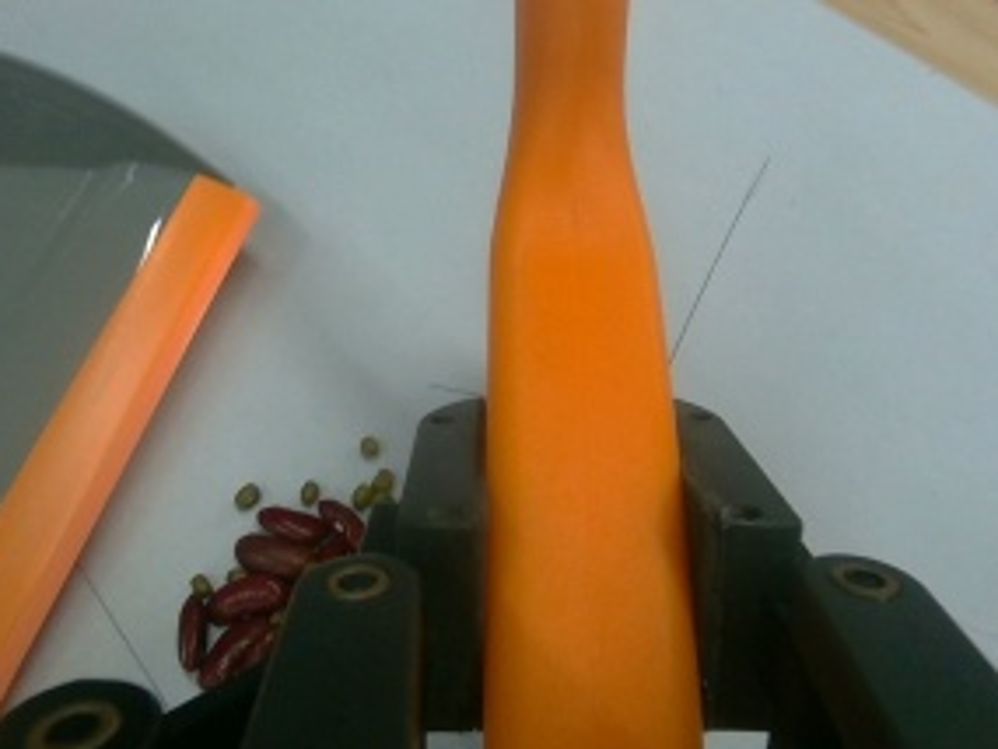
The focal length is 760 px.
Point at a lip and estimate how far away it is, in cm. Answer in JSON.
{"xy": [54, 509], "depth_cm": 15.6}
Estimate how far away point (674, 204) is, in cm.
22.2
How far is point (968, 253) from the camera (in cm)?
21.9
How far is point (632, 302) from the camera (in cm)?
10.2
